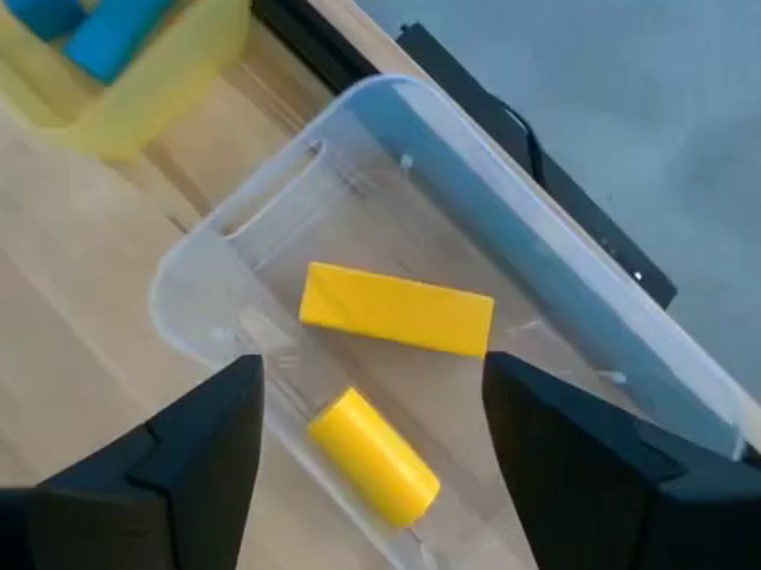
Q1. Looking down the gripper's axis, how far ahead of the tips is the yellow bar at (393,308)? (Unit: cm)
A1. The yellow bar at (393,308) is 14.1 centimetres ahead.

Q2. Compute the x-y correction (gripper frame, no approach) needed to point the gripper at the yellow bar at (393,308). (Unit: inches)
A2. The gripper should go 0.8 inches right and 1.8 inches down.

